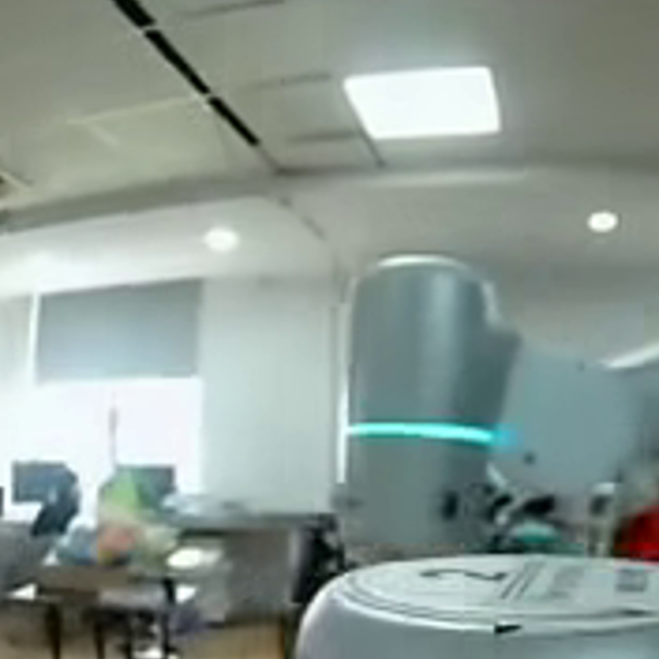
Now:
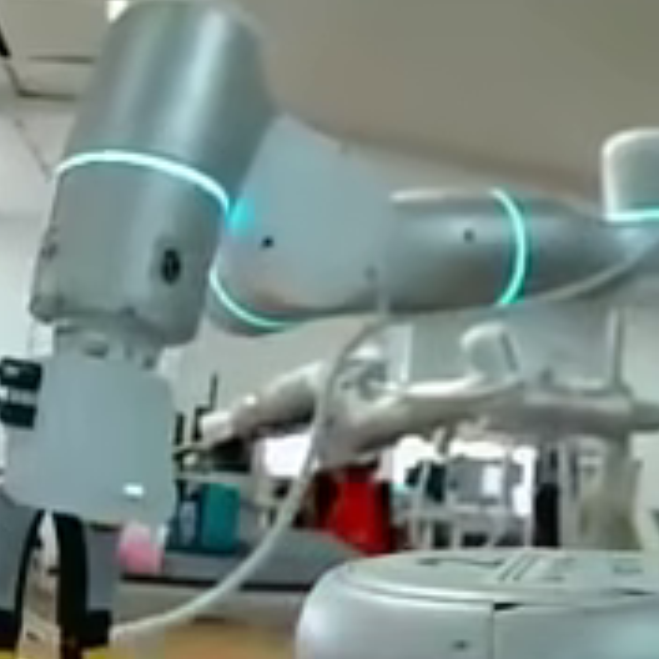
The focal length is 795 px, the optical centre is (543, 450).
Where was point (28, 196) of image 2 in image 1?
[307, 262]
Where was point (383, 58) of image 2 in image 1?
[626, 87]
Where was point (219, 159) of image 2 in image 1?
[476, 401]
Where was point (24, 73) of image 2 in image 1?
[279, 155]
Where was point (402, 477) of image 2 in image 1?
out of view
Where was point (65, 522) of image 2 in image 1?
out of view
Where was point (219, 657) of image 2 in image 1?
out of view
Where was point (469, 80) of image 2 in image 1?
out of view
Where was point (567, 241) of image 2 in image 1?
out of view
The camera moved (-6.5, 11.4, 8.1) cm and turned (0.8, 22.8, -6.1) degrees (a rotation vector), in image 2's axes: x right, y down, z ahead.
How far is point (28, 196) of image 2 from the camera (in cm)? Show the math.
In image 1: (307, 262)
Lens distortion: too large to triangulate
Depth ≈ 384.2 cm
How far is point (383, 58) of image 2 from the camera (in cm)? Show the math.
In image 1: (626, 87)
Lens distortion: too large to triangulate
Depth ≈ 296.0 cm
